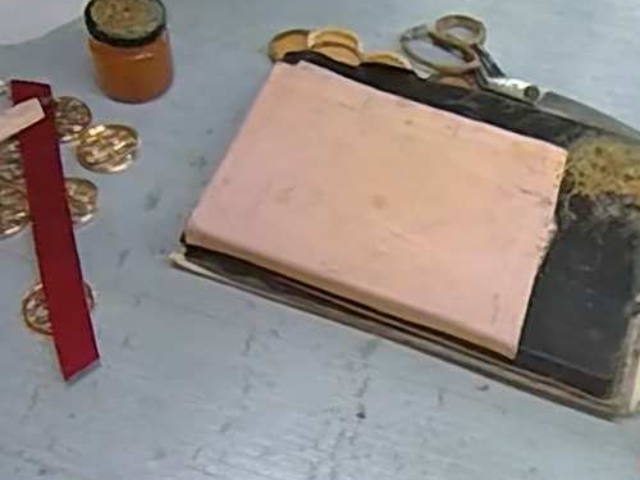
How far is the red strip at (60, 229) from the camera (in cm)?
54.8
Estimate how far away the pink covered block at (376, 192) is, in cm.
52.1
